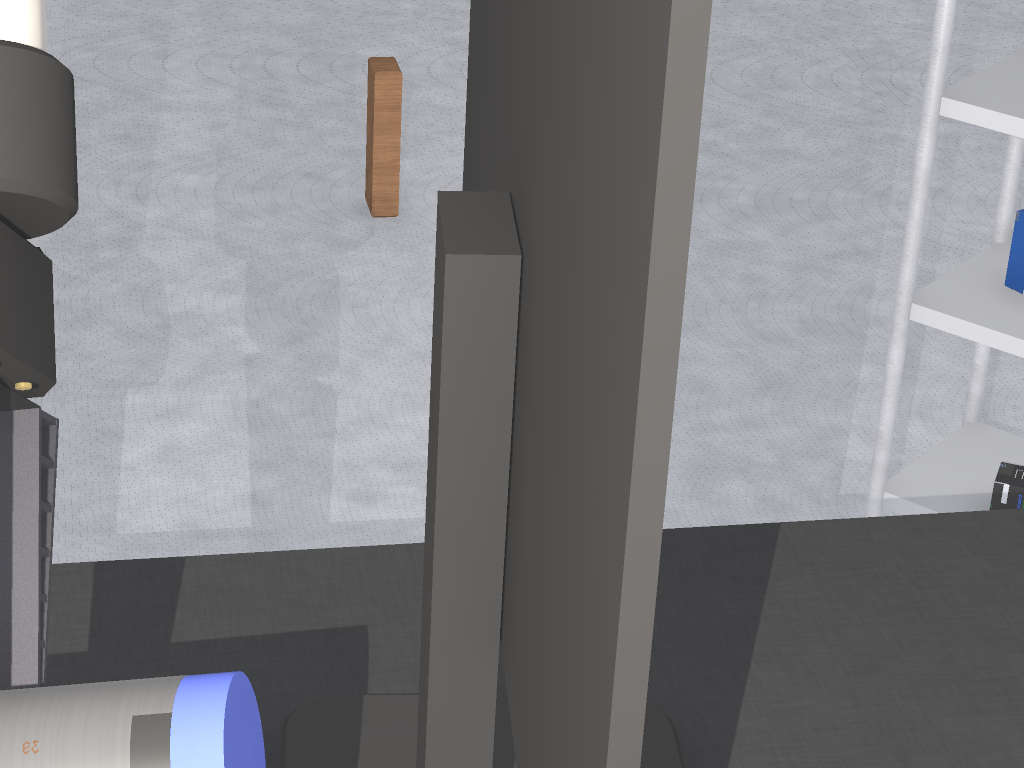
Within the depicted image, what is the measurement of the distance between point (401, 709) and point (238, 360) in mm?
2227

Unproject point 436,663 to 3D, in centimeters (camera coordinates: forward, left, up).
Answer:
(79.8, 2.7, -10.1)

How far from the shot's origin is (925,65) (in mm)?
4493

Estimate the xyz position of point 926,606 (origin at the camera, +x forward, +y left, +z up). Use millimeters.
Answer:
(1072, -201, -108)

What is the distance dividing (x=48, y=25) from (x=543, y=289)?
3945 mm

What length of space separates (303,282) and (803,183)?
0.98 m

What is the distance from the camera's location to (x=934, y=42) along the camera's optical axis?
1.87 m

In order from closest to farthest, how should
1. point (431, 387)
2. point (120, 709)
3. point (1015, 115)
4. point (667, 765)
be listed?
point (120, 709), point (431, 387), point (667, 765), point (1015, 115)

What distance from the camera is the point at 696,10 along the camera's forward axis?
0.44m

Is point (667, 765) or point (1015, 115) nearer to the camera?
point (667, 765)

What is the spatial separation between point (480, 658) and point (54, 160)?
250 millimetres

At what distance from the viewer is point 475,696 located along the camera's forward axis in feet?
2.64

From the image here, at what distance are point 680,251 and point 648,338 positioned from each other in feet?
0.07

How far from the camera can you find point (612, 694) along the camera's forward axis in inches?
20.09

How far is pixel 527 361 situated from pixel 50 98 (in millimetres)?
173

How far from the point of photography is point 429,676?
31.51 inches

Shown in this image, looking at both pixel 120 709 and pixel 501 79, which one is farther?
pixel 501 79

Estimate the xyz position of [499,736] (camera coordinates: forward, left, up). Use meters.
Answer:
(0.943, 0.005, -0.150)

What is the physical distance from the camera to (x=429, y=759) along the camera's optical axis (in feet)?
2.68

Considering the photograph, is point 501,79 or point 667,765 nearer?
point 501,79

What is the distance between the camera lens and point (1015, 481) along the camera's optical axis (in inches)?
79.59

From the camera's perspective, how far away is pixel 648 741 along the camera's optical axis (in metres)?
0.95

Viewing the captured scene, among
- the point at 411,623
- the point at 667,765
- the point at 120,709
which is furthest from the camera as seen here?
the point at 411,623
